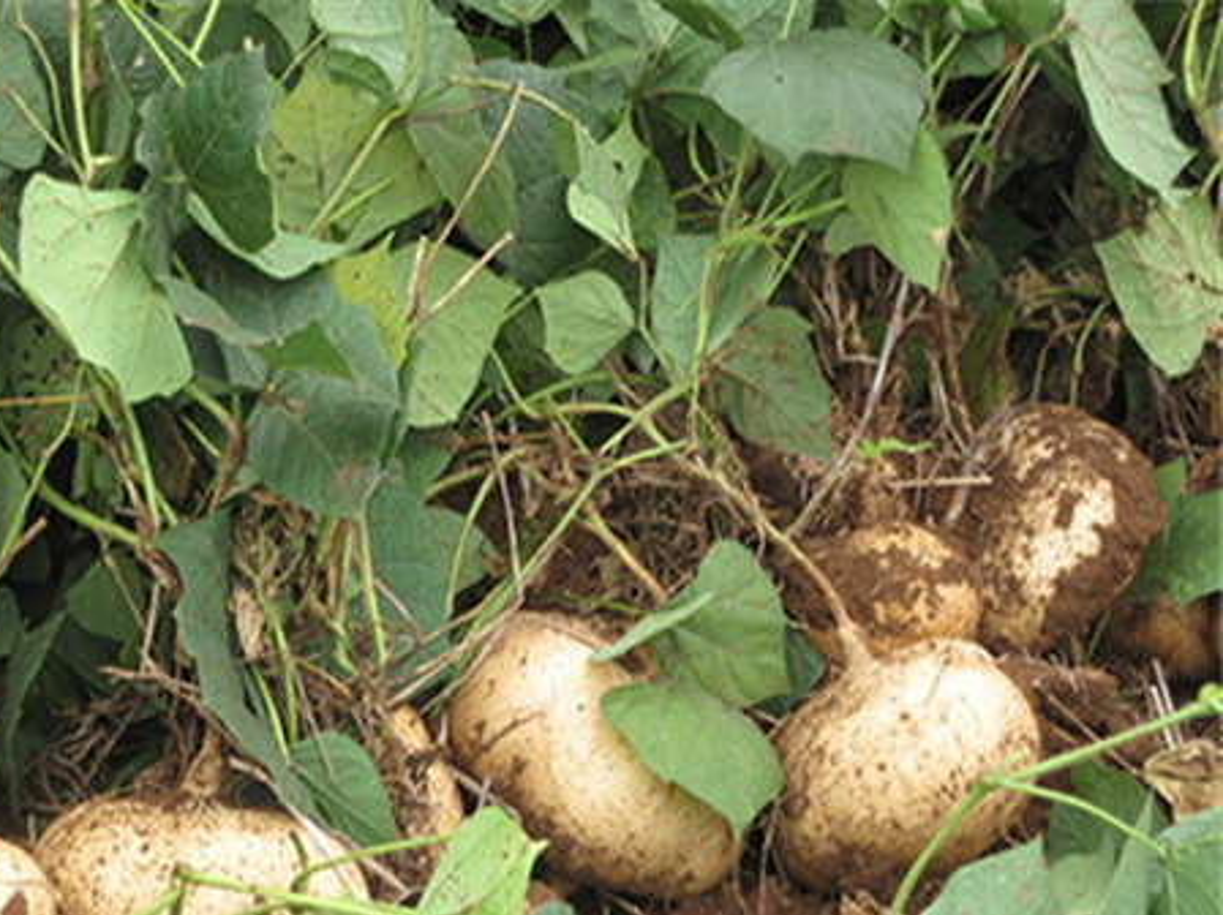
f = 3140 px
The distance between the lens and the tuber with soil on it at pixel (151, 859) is 132.7 centimeters.
